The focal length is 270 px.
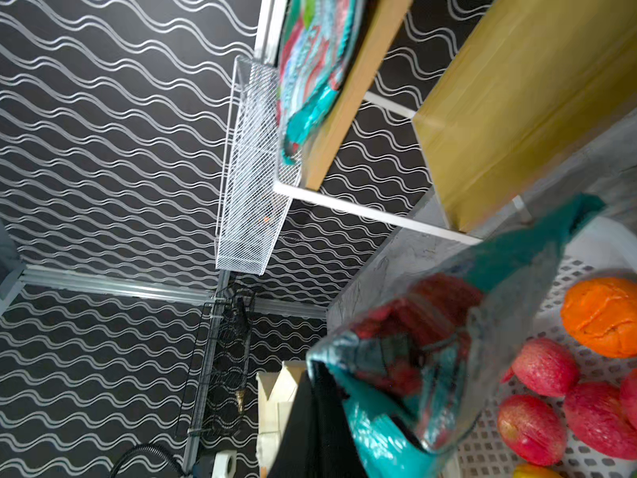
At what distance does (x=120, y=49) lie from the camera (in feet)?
1.304

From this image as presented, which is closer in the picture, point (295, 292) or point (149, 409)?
point (149, 409)

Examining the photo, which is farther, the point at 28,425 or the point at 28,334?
the point at 28,334

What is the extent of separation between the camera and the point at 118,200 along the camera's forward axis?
62.9 centimetres

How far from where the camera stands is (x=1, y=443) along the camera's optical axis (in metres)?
0.587

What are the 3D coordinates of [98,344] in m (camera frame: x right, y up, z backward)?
(-0.623, -0.280, -0.755)

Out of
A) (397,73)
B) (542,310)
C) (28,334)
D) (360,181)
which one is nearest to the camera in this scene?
(542,310)

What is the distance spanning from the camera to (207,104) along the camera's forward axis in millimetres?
467

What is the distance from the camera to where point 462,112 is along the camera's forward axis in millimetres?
301

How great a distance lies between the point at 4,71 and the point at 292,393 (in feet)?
2.140

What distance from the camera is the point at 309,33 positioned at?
0.165m

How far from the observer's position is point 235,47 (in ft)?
1.311

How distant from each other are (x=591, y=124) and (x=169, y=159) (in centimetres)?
62.6

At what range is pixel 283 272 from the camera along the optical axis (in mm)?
884

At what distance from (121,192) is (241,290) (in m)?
0.454

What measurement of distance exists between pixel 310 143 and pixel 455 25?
34.4 cm

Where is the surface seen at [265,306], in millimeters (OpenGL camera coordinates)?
(-200, -235, -995)

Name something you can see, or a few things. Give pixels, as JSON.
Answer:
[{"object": "teal candy packet", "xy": [444, 331]}]
